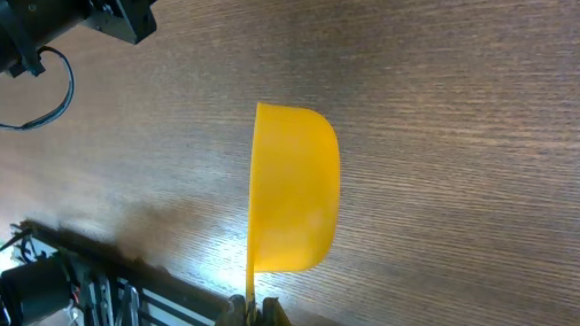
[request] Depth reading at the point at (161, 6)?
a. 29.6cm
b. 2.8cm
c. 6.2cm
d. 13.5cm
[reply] a. 29.6cm
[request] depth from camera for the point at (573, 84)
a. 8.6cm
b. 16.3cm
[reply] b. 16.3cm
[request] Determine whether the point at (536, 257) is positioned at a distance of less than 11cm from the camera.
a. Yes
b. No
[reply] b. No
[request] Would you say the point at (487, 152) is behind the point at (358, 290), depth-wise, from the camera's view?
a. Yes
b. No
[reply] b. No
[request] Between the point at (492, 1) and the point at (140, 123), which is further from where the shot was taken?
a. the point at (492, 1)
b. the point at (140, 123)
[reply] b. the point at (140, 123)
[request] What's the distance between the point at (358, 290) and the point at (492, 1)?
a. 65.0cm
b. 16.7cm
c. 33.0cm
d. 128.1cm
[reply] b. 16.7cm
